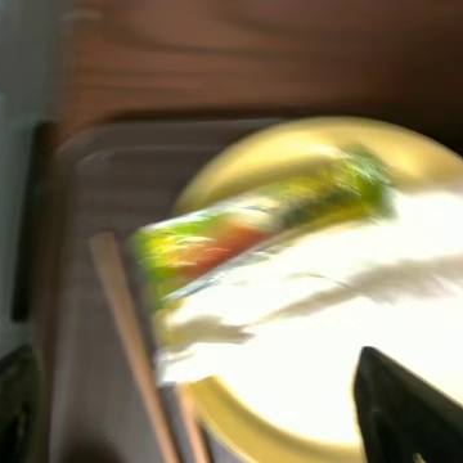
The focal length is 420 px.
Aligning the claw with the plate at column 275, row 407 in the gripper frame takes 5 centimeters to the right and 12 centimeters down.
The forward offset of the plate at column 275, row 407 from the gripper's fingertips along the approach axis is 10 centimeters.
